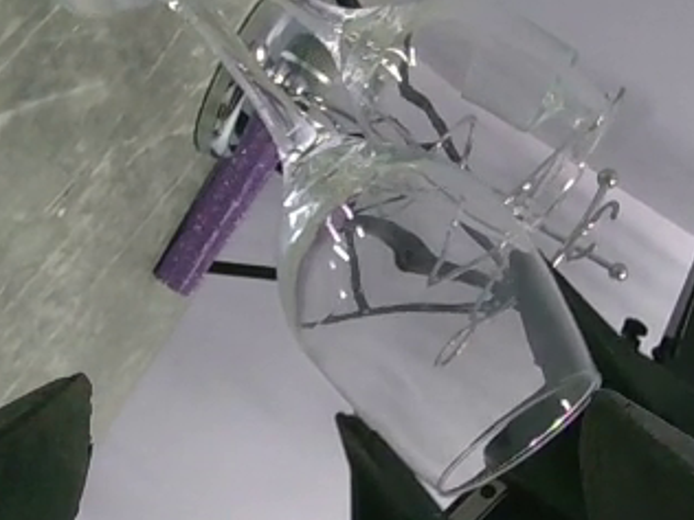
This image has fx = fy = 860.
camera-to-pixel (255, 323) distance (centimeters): 106.0
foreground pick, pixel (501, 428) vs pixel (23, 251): pixel (501, 428)
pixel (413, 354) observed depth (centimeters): 23.8
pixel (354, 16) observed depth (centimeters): 35.4
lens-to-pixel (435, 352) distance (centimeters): 23.8
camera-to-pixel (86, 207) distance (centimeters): 47.6
